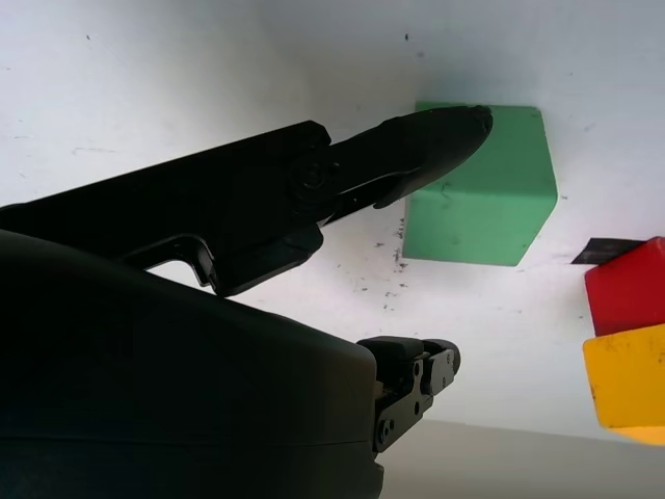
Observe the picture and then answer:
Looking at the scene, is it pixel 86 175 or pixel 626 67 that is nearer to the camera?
pixel 626 67

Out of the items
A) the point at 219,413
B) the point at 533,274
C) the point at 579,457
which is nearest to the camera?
the point at 219,413

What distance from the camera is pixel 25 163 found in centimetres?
23.1

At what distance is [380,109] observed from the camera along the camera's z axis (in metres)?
0.172

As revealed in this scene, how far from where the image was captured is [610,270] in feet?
0.778

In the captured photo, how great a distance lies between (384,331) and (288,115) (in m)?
0.251

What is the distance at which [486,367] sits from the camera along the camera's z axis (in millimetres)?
445

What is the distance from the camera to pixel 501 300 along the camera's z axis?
0.304 metres

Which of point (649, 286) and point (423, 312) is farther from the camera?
point (423, 312)

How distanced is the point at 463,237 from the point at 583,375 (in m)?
0.374

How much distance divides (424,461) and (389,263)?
594 mm

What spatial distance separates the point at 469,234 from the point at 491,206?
18 millimetres

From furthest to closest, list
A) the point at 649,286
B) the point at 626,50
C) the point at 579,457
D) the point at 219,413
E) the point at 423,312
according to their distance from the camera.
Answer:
the point at 579,457 > the point at 423,312 > the point at 649,286 > the point at 626,50 > the point at 219,413

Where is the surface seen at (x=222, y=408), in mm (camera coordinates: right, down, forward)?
(-18, 24, 63)

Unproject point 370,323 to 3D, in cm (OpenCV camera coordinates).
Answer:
(2.6, 6.6, 37.1)

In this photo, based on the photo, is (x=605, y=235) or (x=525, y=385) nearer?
(x=605, y=235)

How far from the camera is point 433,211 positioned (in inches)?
5.74

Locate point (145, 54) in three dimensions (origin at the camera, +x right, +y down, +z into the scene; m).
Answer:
(-0.079, -0.080, 0.164)

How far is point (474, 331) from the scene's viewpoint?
35.9 centimetres

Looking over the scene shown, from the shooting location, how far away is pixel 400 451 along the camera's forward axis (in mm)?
735

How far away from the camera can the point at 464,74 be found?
0.153 m

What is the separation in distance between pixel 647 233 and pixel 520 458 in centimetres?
64.7

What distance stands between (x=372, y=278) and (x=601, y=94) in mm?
180
